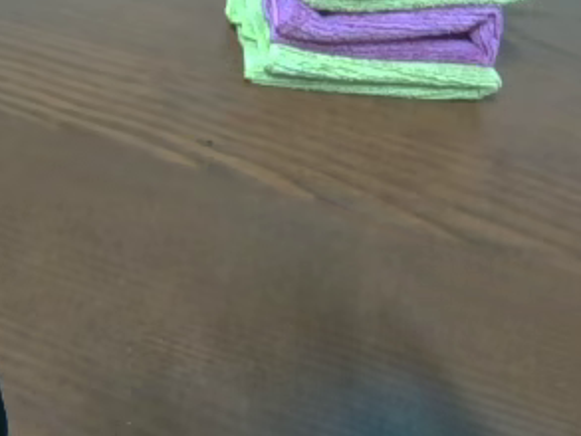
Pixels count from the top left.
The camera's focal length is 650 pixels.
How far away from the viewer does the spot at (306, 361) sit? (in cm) Roughly 26.2 cm.
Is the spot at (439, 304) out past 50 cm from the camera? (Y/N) N.
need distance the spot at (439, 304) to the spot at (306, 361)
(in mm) Roughly 70 mm.
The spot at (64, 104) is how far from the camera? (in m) Roughly 0.349 m.
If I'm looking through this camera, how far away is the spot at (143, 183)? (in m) Roughly 0.316 m.
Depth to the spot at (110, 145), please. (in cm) Roughly 33.1 cm.
